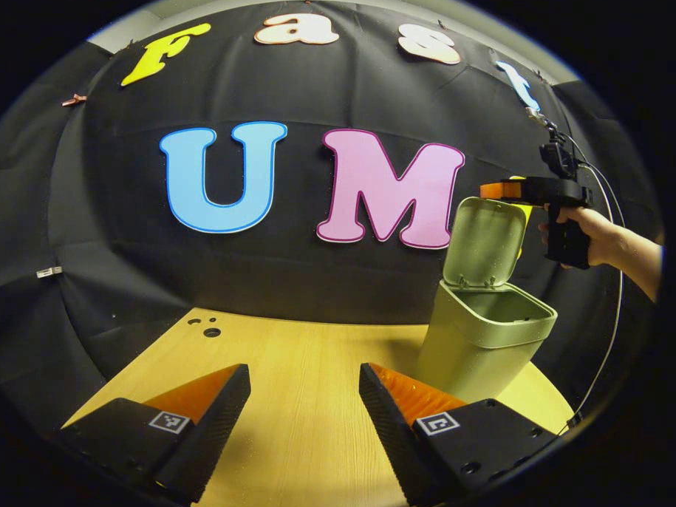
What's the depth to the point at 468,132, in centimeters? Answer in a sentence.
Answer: The camera sees the point at 468,132 at a depth of 48.5 cm.
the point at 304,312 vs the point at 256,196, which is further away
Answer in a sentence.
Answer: Between the point at 304,312 and the point at 256,196, the greater distance from the camera belongs to the point at 304,312.
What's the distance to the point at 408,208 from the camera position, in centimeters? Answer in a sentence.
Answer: Measured from the camera, the point at 408,208 is 55.6 cm away.
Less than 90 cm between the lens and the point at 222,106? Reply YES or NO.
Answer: YES
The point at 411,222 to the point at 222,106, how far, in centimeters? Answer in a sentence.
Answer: The distance from the point at 411,222 to the point at 222,106 is 57.1 cm.
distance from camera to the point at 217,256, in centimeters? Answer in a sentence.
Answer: Measured from the camera, the point at 217,256 is 56.5 cm away.
